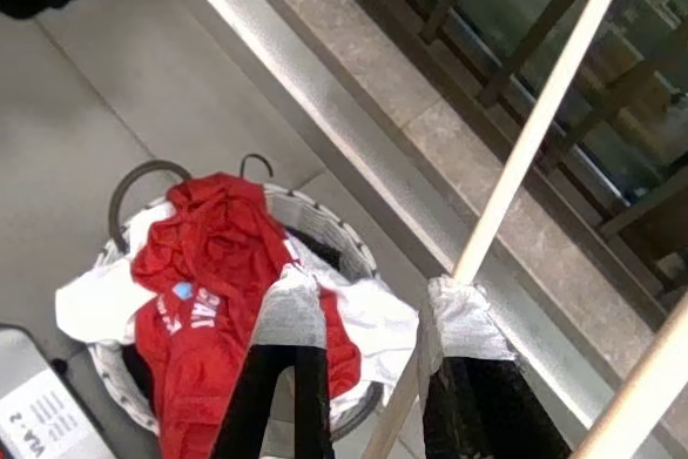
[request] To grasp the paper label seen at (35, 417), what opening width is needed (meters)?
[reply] Roughly 0.094 m.
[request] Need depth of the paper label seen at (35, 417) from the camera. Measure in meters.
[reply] Roughly 0.959 m.
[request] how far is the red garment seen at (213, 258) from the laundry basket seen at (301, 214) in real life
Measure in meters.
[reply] Roughly 0.169 m.
